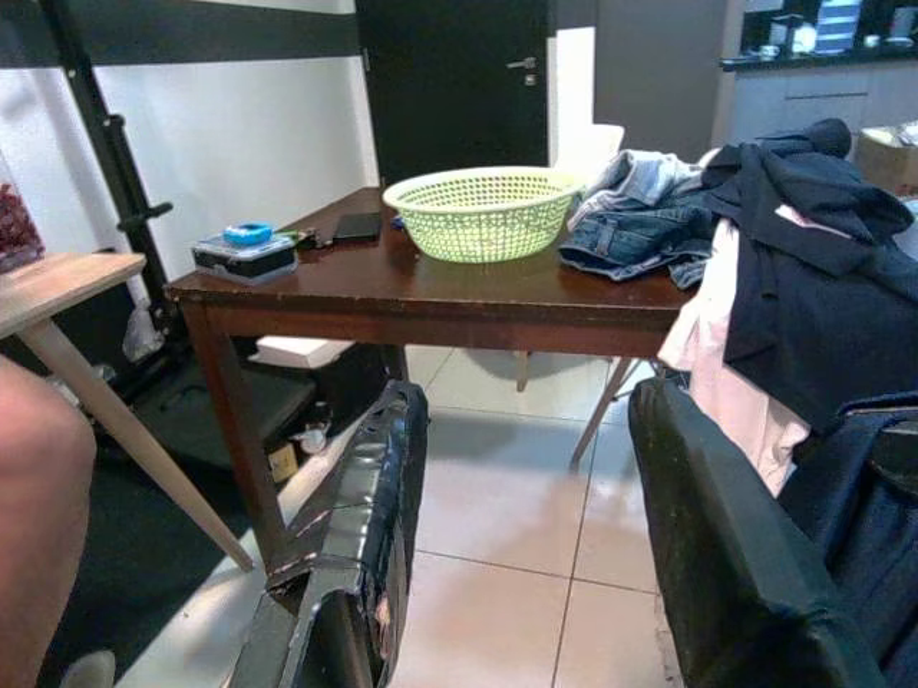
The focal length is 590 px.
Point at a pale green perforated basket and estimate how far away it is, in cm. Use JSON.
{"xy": [479, 214], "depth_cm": 72.6}
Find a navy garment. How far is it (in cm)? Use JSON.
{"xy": [824, 318], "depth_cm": 51.9}
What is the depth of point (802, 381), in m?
0.527
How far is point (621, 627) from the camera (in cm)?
88.6
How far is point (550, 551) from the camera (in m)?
1.012
